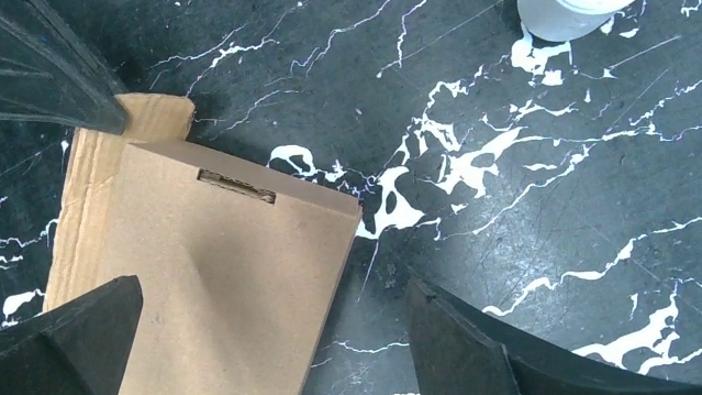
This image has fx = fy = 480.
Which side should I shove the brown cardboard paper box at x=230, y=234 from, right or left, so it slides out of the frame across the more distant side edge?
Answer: left
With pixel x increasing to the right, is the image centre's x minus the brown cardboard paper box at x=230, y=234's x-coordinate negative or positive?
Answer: positive
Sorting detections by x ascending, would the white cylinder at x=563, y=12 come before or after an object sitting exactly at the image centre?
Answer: after
